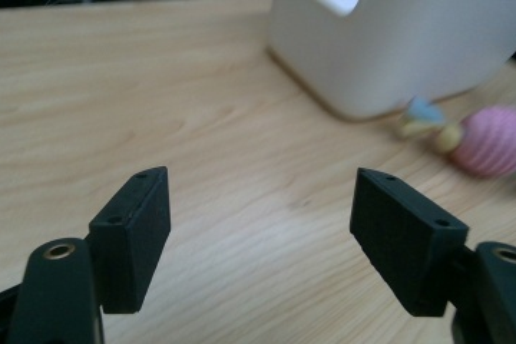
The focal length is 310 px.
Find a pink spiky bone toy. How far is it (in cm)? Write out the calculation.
Pixel: (486, 144)
Edges: (463, 169), (476, 112)
Apparent size = √((476 − 463)² + (169 − 112)²) = 58 px
Actual size ≈ 4.9 cm
Depth = focal length × actual size ÷ apparent size = 310 × 4.9 ÷ 58 = 26.2 cm
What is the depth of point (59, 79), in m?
0.279
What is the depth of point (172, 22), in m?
0.384
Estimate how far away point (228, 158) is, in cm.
24.7
